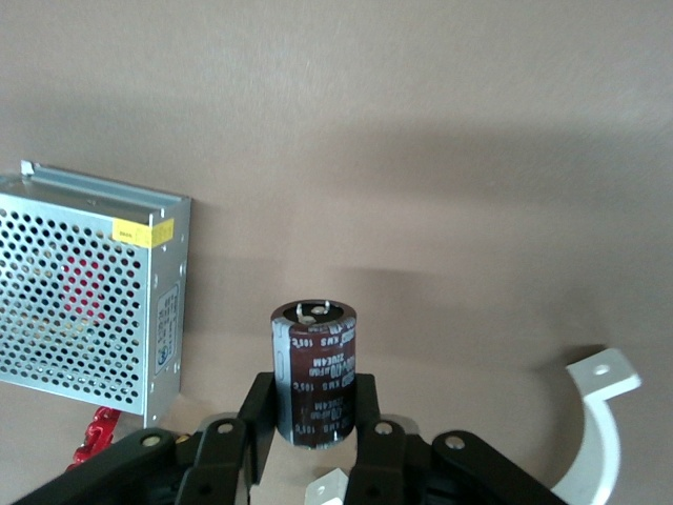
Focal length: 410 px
Tell me the distance between the camera and the rigid capacitor seen at (313, 348). I need it in m. Tell me briefly.
I'd estimate 0.133 meters.
Check which of point (129, 426) and point (341, 154) is farther from the camera. Tell me briefly.
Point (129, 426).
Tell me how far it is between point (341, 154) and the rigid capacitor seen at (313, 348). I need it in m. Tell me briefly.
Looks like 0.104 meters.
Straight-line distance, point (283, 350) to point (245, 452), in m? Tell me briefly.
roughly 0.036 meters
Give me the depth of point (29, 77). I need it in m. Tell me briefly.
Maybe 0.206 meters.
What's the front-to-back distance from point (245, 452) to point (430, 120), relative to the camera, in m? Tell me briefly.
Something like 0.080 meters.
Give the range difference of point (245, 184) relative to point (283, 350). I need it in m. Tell me briefly.
Estimated 0.071 meters.
